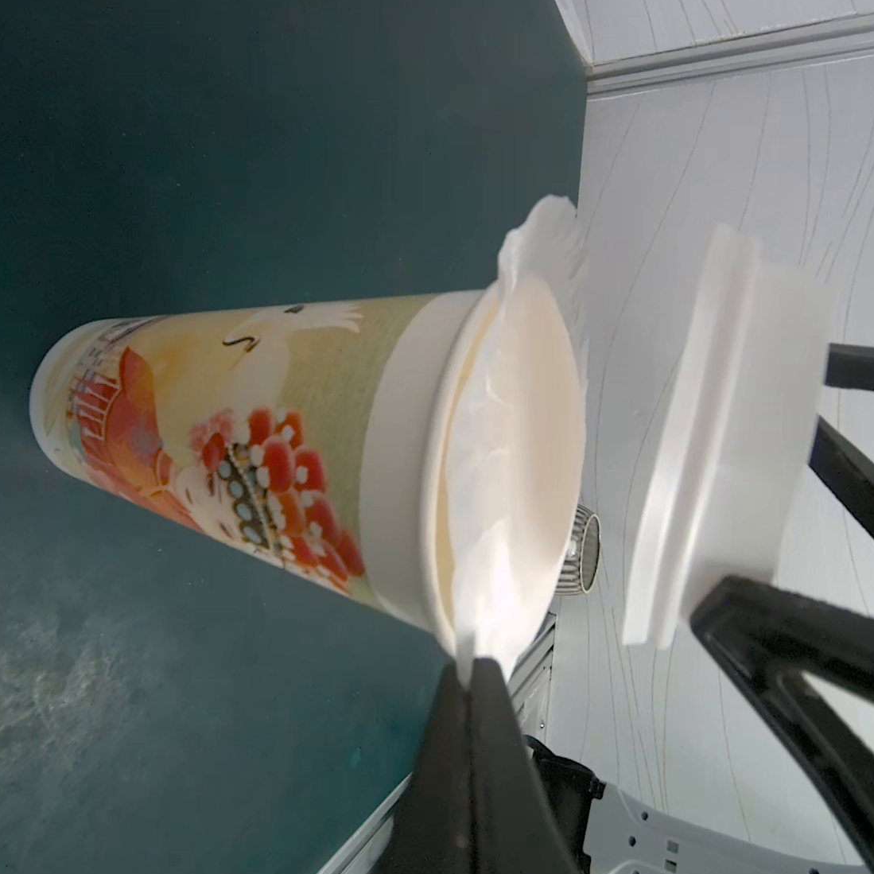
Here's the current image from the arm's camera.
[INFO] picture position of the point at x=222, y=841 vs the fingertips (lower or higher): lower
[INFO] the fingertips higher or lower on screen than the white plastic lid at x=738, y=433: lower
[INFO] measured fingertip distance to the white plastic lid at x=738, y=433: 6 centimeters
